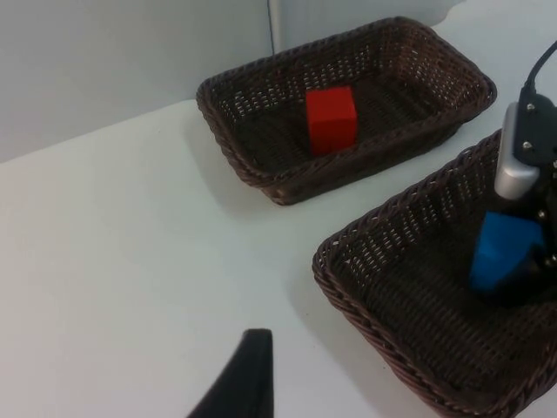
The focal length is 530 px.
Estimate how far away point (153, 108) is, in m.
0.695
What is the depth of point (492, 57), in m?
0.713
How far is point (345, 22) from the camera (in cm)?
73.5
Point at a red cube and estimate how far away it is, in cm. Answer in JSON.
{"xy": [332, 109], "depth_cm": 56.6}
